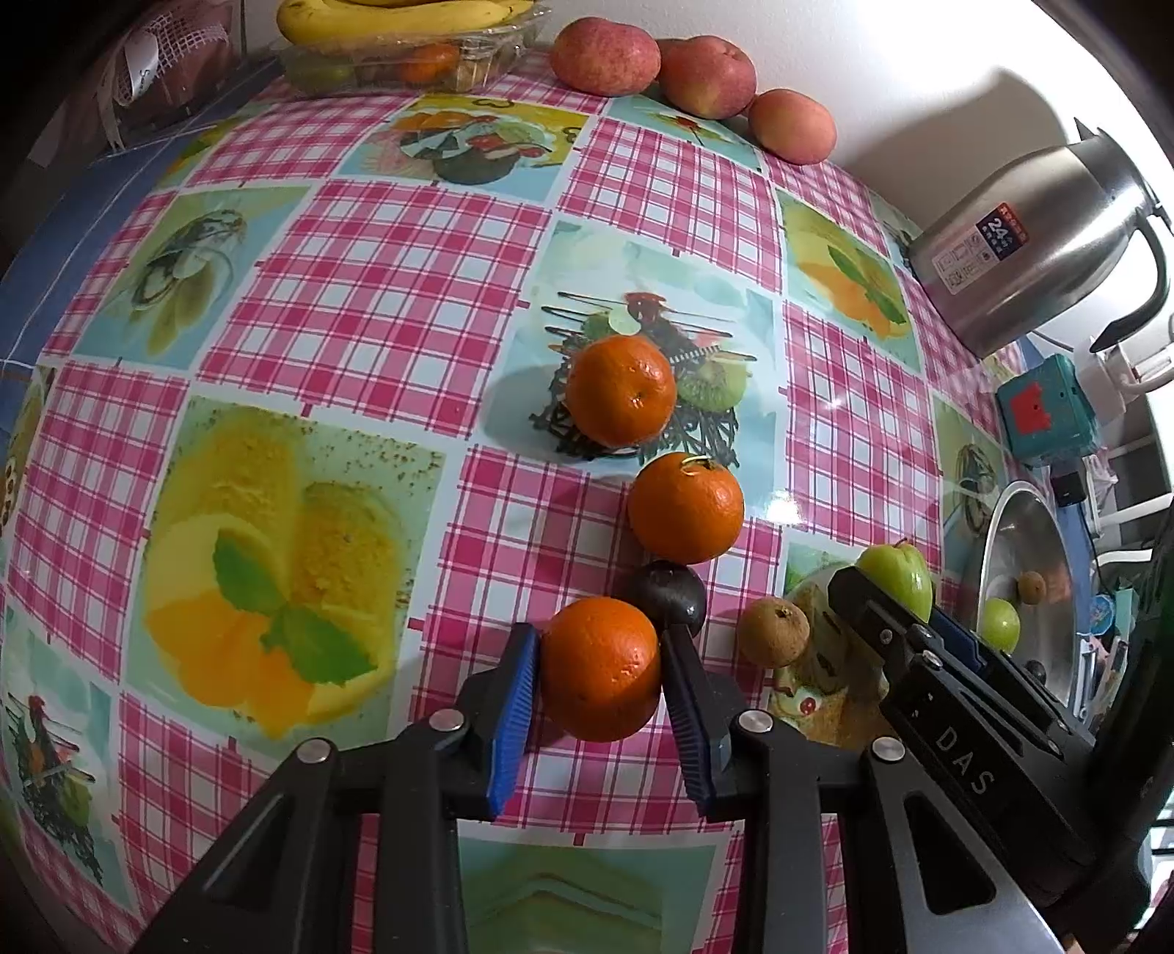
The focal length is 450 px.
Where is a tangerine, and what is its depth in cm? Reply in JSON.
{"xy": [601, 654], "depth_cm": 10.3}
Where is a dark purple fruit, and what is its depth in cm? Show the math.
Location: (666, 591)
Endpoints: (637, 569), (703, 623)
Apparent span = √((703 - 637)² + (623 - 569)²) = 85 px
Real span ≈ 2.6 cm
Depth = focal length · real span / apparent span = 450 · 2.6 / 85 = 13.8 cm
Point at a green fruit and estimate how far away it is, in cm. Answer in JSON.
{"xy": [899, 568], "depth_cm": 14.0}
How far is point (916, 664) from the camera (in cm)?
8.5
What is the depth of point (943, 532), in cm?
20.0
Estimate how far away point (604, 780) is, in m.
0.130
